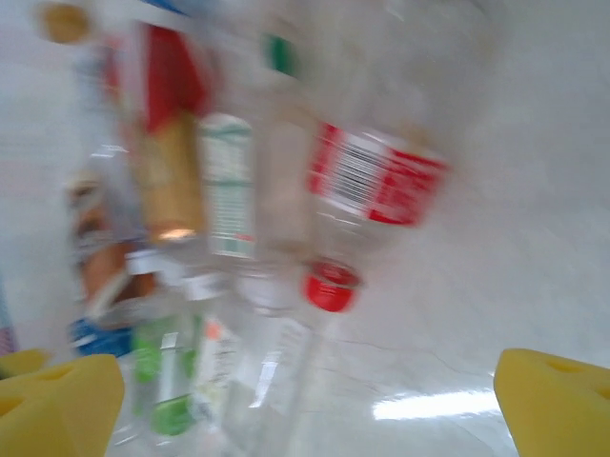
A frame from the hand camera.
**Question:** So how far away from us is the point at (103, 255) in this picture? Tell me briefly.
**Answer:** The depth of the point at (103, 255) is 0.317 meters.

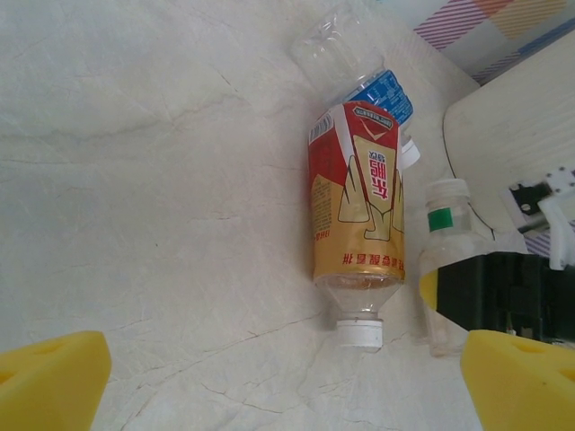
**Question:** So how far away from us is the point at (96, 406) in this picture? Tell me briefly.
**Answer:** The depth of the point at (96, 406) is 0.089 meters.

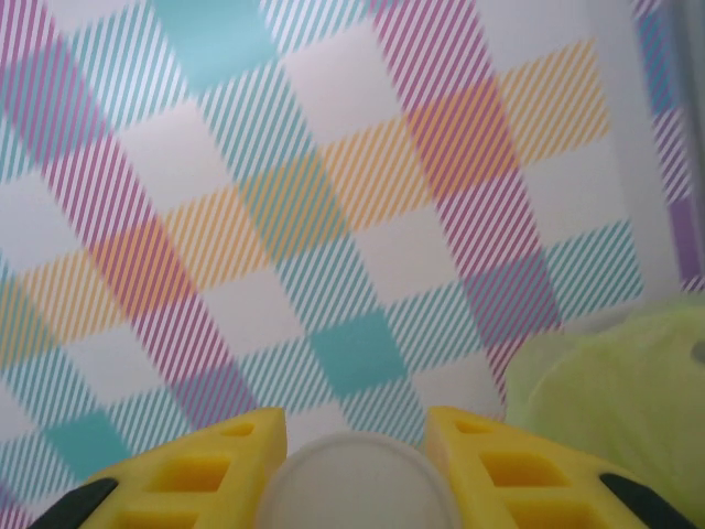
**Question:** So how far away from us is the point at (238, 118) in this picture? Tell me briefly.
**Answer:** The depth of the point at (238, 118) is 0.404 meters.

